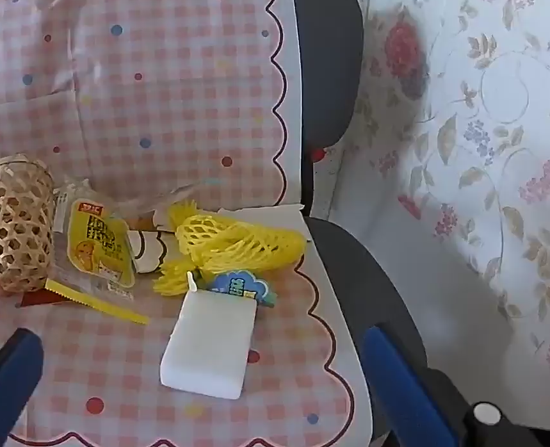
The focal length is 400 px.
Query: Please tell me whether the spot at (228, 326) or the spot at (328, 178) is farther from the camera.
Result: The spot at (328, 178).
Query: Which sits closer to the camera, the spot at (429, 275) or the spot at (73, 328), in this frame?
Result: The spot at (73, 328).
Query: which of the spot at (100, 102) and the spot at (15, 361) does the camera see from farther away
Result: The spot at (100, 102).
